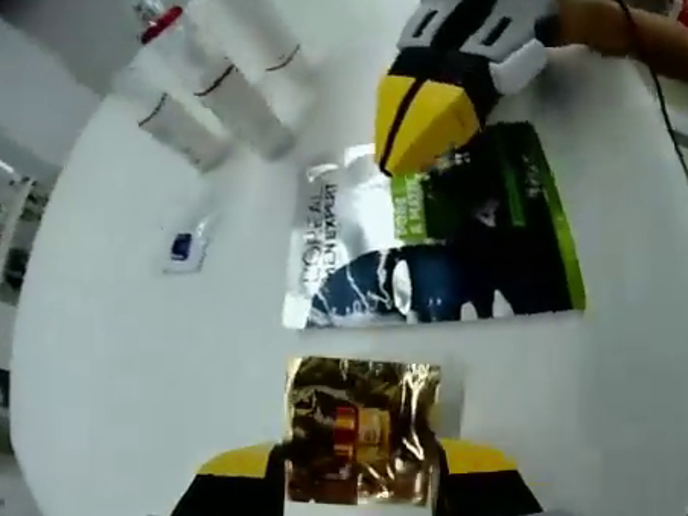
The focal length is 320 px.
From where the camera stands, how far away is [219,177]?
0.261 meters

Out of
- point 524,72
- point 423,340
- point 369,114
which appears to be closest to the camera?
point 524,72

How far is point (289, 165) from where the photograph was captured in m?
0.230

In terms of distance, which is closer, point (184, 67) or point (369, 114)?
point (184, 67)

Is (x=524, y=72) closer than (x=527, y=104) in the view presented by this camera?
Yes

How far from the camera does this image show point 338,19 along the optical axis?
11.86 inches

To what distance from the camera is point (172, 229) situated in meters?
0.266

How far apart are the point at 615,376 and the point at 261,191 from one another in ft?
0.826

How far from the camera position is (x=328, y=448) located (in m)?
0.108

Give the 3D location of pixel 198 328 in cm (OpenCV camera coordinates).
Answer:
(-10.5, 4.8, 21.3)

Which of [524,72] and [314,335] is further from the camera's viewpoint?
[314,335]

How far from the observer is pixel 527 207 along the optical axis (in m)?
0.152

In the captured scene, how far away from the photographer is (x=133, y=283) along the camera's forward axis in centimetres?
26.9

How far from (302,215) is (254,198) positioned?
50mm

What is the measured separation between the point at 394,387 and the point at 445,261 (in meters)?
0.072

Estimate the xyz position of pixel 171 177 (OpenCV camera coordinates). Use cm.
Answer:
(-18.1, -9.0, 30.0)

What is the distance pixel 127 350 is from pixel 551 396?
0.327 meters

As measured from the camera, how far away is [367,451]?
108 mm

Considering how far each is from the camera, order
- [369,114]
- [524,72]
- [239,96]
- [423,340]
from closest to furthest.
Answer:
[524,72], [423,340], [239,96], [369,114]

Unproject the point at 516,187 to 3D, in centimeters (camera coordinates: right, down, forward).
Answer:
(9.5, -4.1, 15.8)

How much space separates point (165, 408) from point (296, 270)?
15.4 cm

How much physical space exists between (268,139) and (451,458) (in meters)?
0.223

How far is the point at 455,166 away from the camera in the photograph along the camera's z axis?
0.577 ft
